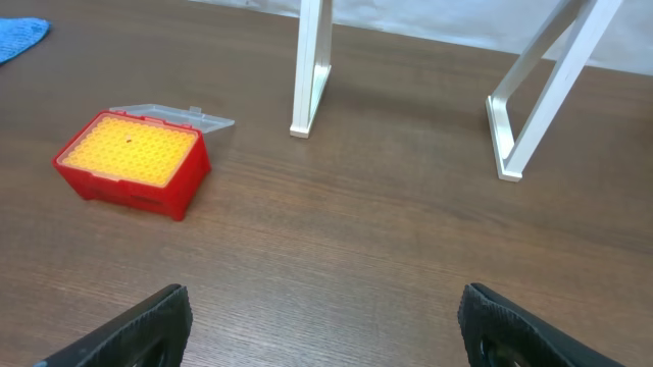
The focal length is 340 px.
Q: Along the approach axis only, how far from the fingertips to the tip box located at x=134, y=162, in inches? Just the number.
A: 9.1
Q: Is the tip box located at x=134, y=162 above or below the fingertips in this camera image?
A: above
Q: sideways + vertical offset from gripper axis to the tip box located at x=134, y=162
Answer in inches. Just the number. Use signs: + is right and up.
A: [-7.8, -2.6]
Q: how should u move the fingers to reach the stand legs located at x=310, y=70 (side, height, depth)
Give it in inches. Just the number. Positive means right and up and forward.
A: [-0.9, 0.2, 13.7]
